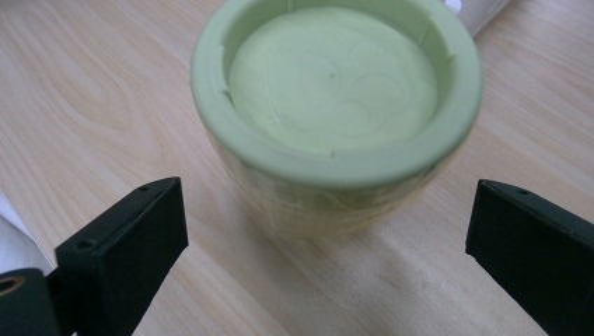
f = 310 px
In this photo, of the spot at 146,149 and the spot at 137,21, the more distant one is the spot at 137,21.
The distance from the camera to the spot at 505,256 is 3 in.
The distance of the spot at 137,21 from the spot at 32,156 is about 4 in.
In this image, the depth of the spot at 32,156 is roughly 6 in.
